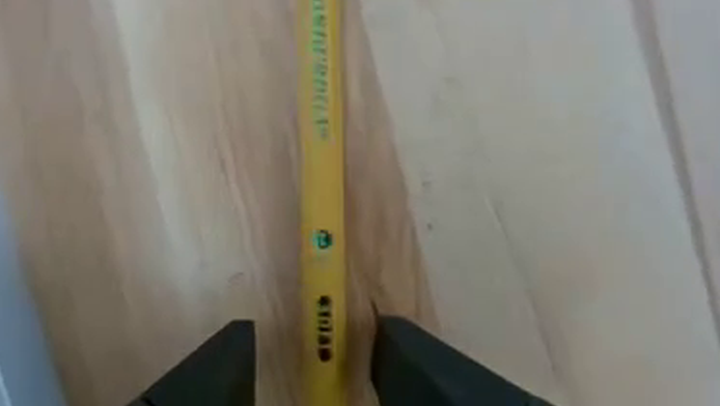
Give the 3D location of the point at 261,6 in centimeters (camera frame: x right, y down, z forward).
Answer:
(-1.5, -3.0, 9.8)

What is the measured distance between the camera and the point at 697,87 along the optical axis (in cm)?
9.9

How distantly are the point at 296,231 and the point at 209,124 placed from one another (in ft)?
0.071

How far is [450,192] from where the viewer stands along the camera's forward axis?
9.8cm

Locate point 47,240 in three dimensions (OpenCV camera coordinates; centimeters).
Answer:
(-5.1, 0.6, 9.5)

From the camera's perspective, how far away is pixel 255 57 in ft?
0.319

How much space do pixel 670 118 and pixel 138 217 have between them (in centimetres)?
8.1

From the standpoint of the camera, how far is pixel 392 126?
0.320 ft

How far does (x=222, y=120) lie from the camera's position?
0.097 meters

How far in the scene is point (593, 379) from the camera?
0.319 feet

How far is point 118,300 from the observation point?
0.313 ft

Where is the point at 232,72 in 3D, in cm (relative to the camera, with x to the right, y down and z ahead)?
(-2.0, -2.0, 9.7)

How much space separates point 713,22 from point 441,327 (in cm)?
5.8

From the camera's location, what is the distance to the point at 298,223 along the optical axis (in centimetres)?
9.7

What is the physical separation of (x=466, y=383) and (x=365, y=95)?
4.5 cm

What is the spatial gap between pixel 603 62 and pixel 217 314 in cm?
6.9

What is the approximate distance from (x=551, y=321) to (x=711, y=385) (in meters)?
0.024

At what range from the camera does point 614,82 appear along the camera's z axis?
9.9cm
